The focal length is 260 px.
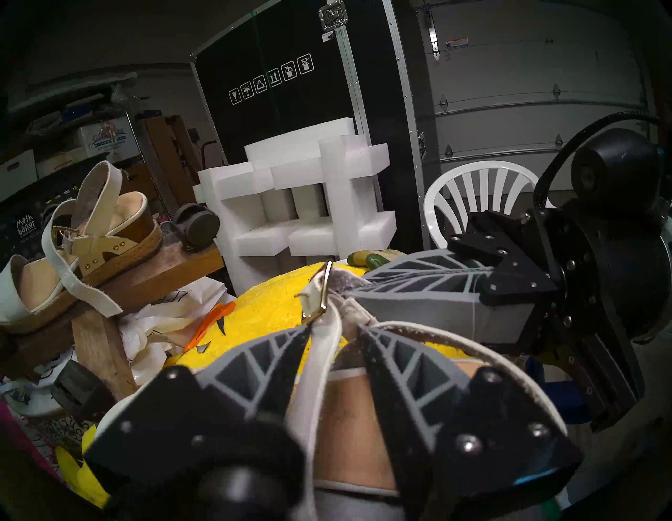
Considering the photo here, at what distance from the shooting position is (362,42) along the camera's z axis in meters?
0.849

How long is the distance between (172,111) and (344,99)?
7.858ft

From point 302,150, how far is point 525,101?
2578 mm

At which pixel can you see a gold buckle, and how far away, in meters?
(320, 296), 0.140 meters

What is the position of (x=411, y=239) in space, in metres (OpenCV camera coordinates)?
(0.347, -0.085, 1.142)

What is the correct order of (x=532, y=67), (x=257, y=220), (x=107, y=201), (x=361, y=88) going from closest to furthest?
(x=107, y=201), (x=361, y=88), (x=257, y=220), (x=532, y=67)

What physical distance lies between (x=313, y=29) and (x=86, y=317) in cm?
119.1

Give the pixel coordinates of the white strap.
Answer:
[320, 349]

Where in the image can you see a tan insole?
(358, 418)

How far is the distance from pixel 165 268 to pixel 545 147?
3.313 metres

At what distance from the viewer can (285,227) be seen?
113.7 centimetres

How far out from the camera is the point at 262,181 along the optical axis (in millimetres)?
953

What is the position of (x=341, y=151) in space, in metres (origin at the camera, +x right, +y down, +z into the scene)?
(0.020, -0.326, 0.762)

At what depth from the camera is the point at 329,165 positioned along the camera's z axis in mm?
793

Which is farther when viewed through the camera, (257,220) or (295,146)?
(257,220)

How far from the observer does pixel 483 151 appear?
2545 millimetres

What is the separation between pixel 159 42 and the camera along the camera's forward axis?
2.014 meters

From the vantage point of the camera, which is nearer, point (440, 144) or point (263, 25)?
point (263, 25)

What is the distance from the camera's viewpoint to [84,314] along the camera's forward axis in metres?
0.222

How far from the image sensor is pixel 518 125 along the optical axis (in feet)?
7.515
